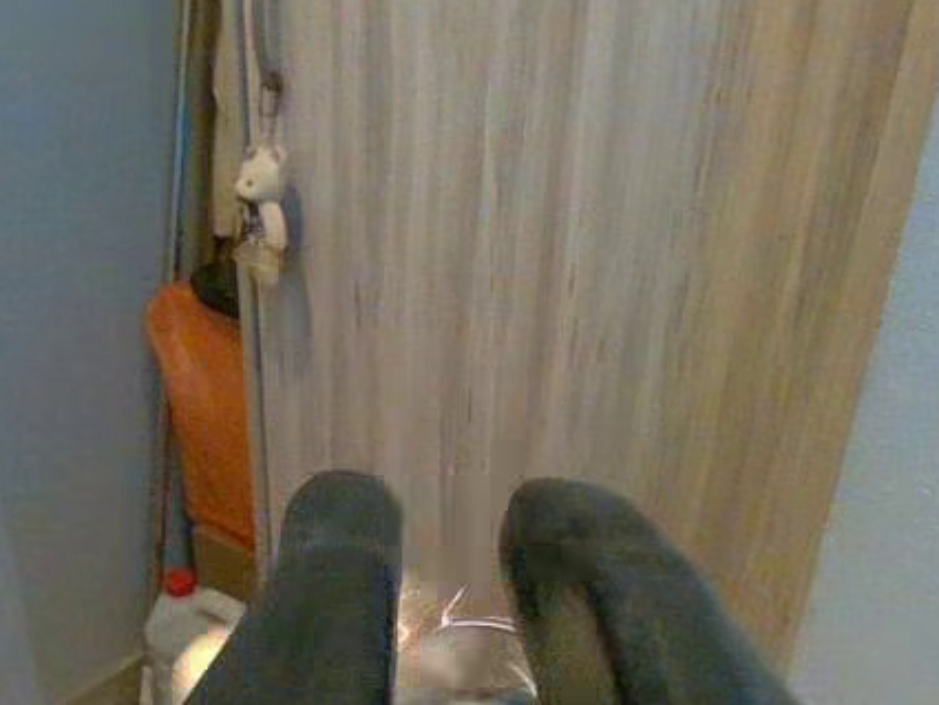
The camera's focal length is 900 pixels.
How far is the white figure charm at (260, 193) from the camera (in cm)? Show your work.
Real span ≈ 11.7 cm
Edge pixels: (260, 144), (260, 281)
Span in pixels = 281 − 144 = 137 px
Depth = focal length × real span / span in pixels = 900 × 11.7 / 137 = 76.9 cm
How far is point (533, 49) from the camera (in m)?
0.624
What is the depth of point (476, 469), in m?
0.780
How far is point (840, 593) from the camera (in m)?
0.461
